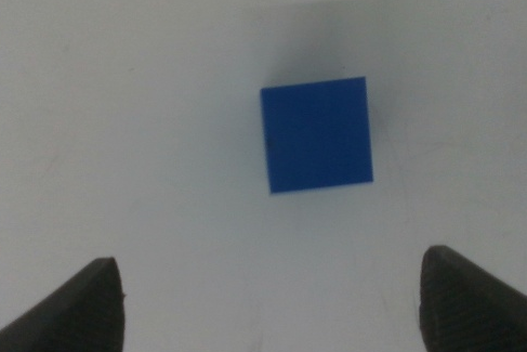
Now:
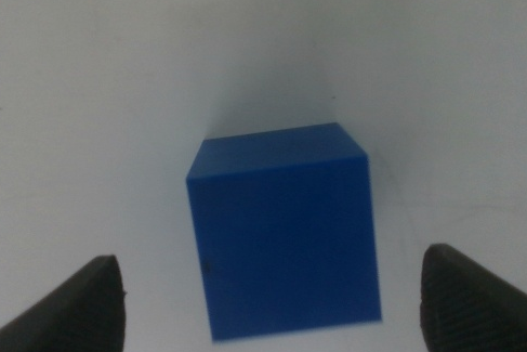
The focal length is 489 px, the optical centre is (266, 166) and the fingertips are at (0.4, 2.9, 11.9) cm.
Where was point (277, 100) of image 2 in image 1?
[308, 67]
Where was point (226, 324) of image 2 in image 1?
[280, 178]
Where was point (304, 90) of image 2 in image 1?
[325, 61]
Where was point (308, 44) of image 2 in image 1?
[329, 33]
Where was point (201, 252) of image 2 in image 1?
[266, 133]
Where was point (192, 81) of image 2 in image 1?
[254, 54]
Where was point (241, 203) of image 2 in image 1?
[292, 103]
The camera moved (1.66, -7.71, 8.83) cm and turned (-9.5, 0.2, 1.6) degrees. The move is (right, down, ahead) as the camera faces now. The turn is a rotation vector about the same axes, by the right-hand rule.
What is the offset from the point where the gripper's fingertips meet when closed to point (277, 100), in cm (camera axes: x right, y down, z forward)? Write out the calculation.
Same point in image 1: (308, 67)
Lens distortion: small
With the camera's turn undone = (308, 67) rotated by (9.5, -0.2, -1.6) degrees = (304, -22)
Shift in y = -22 - 100 = -122 px
Pixels from centre = -22 - 166 = -188 px
Depth = (focal length * move down - pixels from centre * move ahead) / shift = (489 * (-7.71) - (-188) * 8.83) / (-122) = (-3770.19 - (-1660.04)) / (-122) = -2110.15 / (-122) = 17.3 cm
Right of the camera = (x - centre x) * depth / focal length = (277 - 266) * 17.3 / 489 = 0.4 cm
Down from the camera = (y - centre y) * depth / focal length = (100 - 166) * 17.3 / 489 = -2.3 cm
From the fingertips = (right, down, depth) - fingertips = (0.4, -2.3, 17.3) - (0.4, 2.9, 11.9) = (0.0, -5.2, 5.4) cm
Is that point where the fingertips would close? no
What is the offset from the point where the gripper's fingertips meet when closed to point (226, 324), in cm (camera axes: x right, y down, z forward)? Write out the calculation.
Same point in image 1: (280, 178)
Lens distortion: small
With the camera's turn undone = (280, 178) rotated by (9.5, -0.2, -1.6) degrees = (278, 96)
Shift in y = 96 - 324 = -228 px
Pixels from centre = 96 - 166 = -70 px
Depth = (focal length * move down - pixels from centre * move ahead) / shift = (489 * (-7.71) - (-70) * 8.83) / (-228) = (-3770.19 - (-618.1)) / (-228) = -3152.09 / (-228) = 13.8 cm
Right of the camera = (x - centre x) * depth / focal length = (226 - 266) * 13.8 / 489 = -1.1 cm
Down from the camera = (y - centre y) * depth / focal length = (324 - 166) * 13.8 / 489 = 4.5 cm
From the fingertips = (right, down, depth) - fingertips = (-1.1, 4.5, 13.8) - (0.4, 2.9, 11.9) = (-1.5, 1.6, 1.9) cm
Is that point where the fingertips would close? no
